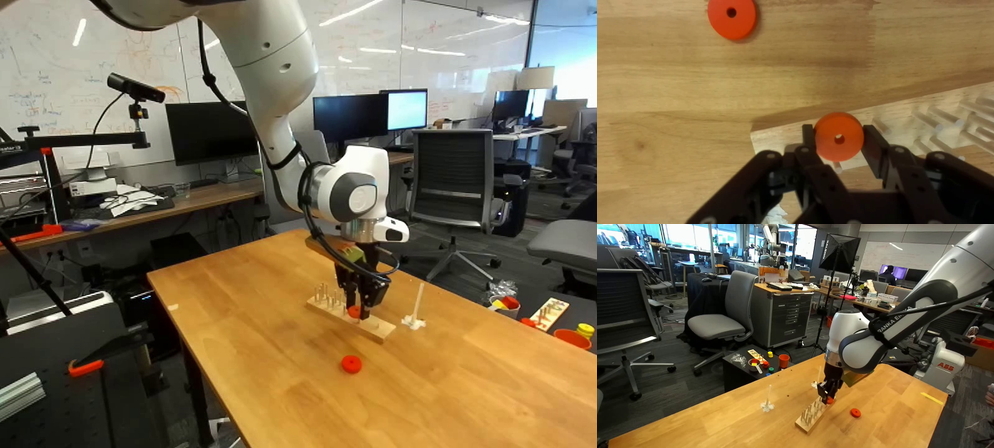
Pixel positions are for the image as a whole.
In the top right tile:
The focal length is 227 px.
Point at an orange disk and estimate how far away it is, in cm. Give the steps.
Location: (839, 149)
Edge pixels: (820, 118), (856, 155)
Span in pixels = √((856 - 820)² + (155 - 118)²) = 52 px
Real span ≈ 3.6 cm
Distance = focal length · real span / span in pixels = 227 · 3.6 / 52 = 15.7 cm
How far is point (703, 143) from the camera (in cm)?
20.7
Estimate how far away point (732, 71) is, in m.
0.188
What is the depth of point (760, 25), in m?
0.179
